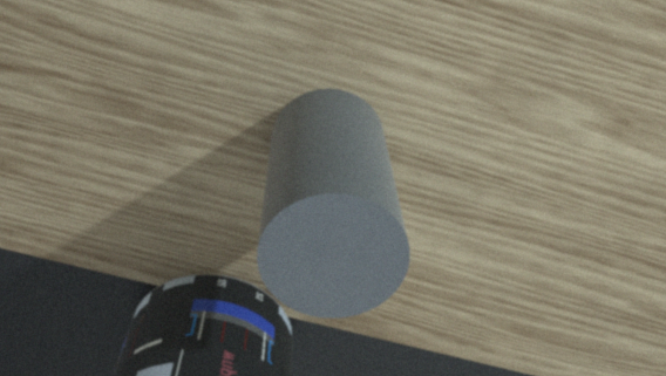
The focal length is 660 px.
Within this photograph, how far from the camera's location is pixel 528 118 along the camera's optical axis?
0.839 feet

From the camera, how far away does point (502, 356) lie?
31.7 cm

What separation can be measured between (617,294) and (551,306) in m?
0.03

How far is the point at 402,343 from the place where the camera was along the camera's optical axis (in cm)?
31.1

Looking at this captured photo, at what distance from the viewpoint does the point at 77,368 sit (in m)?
0.32

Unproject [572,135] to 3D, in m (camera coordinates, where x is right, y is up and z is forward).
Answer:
(0.093, 0.020, 0.260)

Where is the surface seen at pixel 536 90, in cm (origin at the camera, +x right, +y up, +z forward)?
(7.6, 3.6, 25.0)

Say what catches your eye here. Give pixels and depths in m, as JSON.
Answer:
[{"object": "cylinder", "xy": [331, 209], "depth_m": 0.182}]

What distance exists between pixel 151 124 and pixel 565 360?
0.22m

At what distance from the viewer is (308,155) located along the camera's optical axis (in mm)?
201

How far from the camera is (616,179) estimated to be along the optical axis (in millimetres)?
270

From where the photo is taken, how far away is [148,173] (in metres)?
0.26

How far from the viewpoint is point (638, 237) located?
0.28 metres
